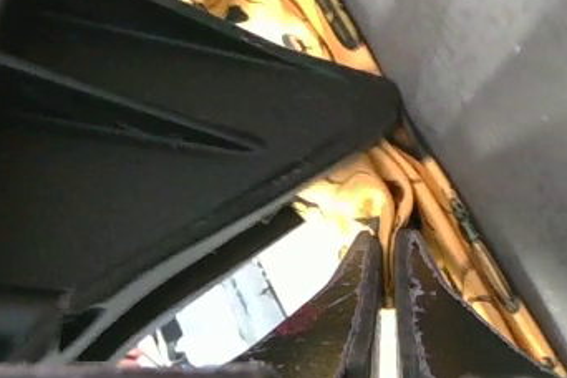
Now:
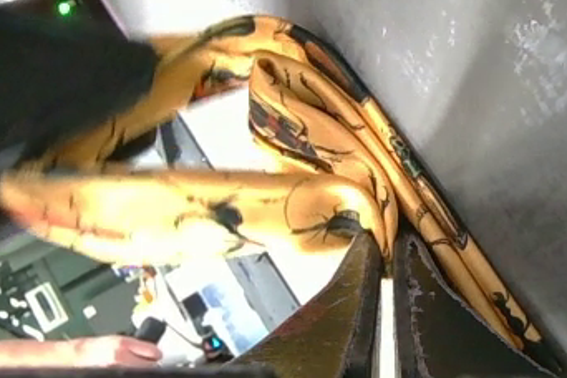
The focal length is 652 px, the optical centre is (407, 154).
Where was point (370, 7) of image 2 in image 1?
[451, 71]
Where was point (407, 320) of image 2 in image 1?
on the gripper
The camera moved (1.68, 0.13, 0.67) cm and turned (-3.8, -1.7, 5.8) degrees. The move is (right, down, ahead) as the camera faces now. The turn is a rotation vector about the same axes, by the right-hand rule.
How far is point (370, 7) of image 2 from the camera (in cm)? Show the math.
Match in image 1: (451, 71)
Lens distortion: small
Without the rotation = (451, 71) rotated by (3.8, 1.7, -5.8) degrees = (460, 21)
Parallax in x = 460 − 370 = 90 px
Pixels from centre = 460 − 407 = 53 px
Depth = (focal length × move right − pixels from centre × move ahead) ÷ parallax = (652 × 1.68 − 53 × 0.67) ÷ 90 = (1095.36 − 35.51) ÷ 90 = 1059.85 ÷ 90 = 11.8 cm
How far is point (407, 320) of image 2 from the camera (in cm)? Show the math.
Match in image 1: it moves with the camera, so can't triangulate
Depth by eye ≈ 9.3 cm
